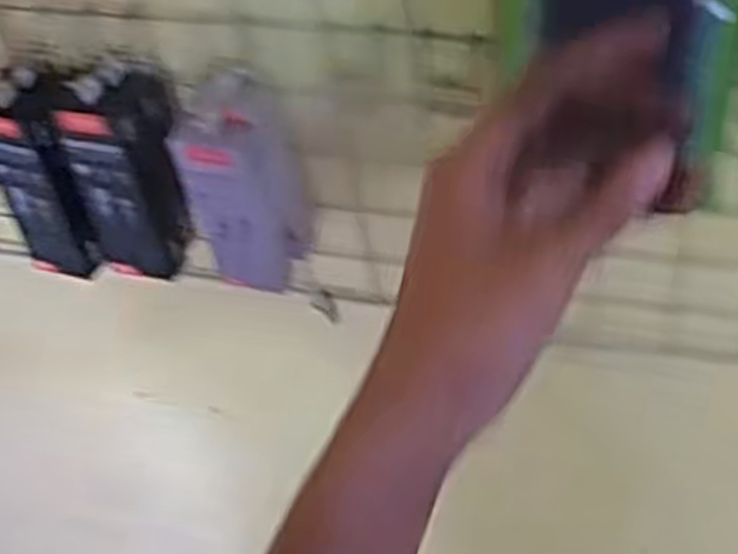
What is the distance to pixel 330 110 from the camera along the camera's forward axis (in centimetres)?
74.5

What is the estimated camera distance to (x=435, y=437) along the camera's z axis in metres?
0.382

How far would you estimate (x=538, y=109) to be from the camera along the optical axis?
1.248 feet

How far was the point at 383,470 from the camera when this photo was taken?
0.374 meters

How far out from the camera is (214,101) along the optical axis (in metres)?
0.716

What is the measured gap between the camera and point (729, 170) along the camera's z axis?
1.876 ft

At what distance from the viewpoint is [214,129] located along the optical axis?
0.716 meters

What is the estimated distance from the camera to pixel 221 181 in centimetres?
74.4
